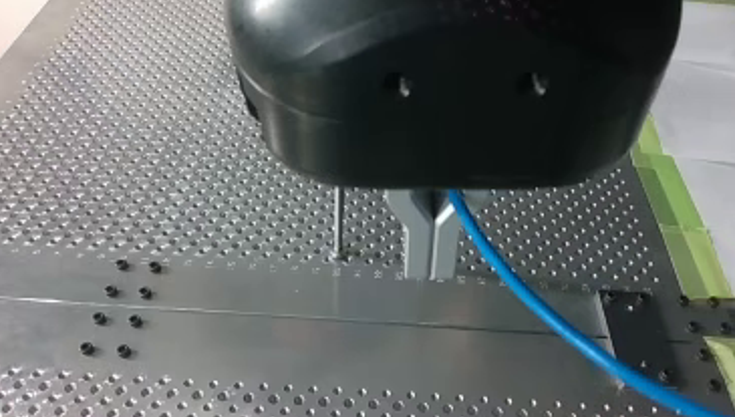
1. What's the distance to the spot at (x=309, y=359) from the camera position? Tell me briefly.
I'd say 51.2 centimetres.
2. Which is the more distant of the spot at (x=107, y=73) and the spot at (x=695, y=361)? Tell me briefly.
The spot at (x=107, y=73) is deeper.
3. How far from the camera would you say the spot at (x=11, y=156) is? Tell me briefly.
The depth is 67.3 centimetres.
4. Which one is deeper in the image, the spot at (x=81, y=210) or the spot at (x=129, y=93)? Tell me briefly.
The spot at (x=129, y=93), I'd say.
